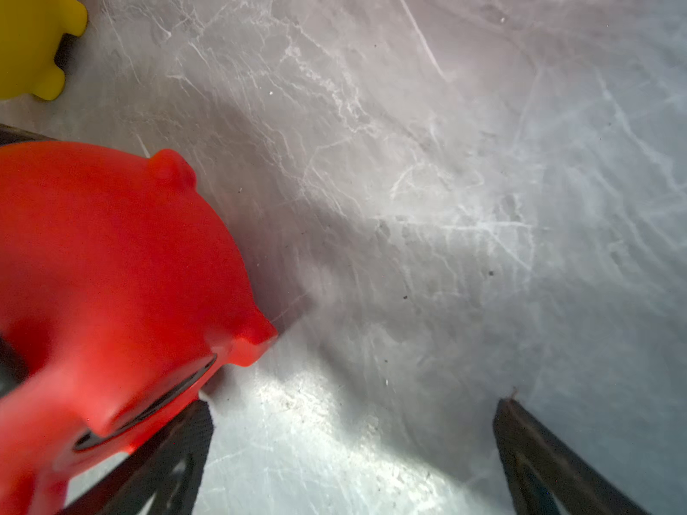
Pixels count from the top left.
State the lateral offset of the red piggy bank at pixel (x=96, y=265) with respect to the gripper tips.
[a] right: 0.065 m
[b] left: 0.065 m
b
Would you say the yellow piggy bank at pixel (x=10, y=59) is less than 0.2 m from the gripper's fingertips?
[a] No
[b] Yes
a
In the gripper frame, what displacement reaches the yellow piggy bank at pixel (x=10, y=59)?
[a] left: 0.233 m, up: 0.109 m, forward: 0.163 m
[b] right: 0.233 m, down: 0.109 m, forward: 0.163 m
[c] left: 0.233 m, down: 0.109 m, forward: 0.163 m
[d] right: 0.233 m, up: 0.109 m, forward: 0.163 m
a
